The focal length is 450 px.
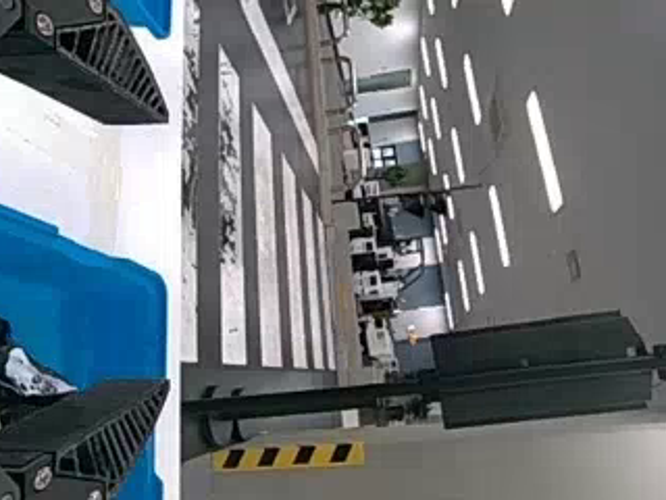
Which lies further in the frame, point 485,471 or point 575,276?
point 575,276

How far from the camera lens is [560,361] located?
5.118ft

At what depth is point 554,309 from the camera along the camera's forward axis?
4.917 m

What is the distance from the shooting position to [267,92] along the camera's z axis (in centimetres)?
450.5

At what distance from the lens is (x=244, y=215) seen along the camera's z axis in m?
3.373

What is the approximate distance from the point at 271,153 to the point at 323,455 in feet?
9.673

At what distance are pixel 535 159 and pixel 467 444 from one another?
3.655m

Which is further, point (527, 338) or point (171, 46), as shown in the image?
point (527, 338)

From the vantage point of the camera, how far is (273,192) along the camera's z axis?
14.042 ft

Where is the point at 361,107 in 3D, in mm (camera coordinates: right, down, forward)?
(491, -2501, 7905)

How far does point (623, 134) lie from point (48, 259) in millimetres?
3630

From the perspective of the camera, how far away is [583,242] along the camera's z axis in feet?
13.009

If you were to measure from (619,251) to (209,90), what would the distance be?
10.440 ft

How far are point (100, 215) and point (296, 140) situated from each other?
5339 mm

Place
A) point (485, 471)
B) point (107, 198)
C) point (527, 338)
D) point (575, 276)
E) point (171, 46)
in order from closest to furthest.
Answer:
point (107, 198), point (171, 46), point (527, 338), point (485, 471), point (575, 276)

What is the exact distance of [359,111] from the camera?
7.900 m

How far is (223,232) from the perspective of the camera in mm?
2927

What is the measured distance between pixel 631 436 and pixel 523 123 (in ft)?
12.779

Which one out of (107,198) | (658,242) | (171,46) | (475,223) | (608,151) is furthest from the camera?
(475,223)

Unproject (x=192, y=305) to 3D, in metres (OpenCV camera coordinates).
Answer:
(-0.734, 0.288, 2.365)

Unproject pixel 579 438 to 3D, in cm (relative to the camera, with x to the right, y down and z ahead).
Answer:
(114.9, 87.9, 209.4)

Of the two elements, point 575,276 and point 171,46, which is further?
point 575,276

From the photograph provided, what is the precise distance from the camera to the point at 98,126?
53.2 centimetres
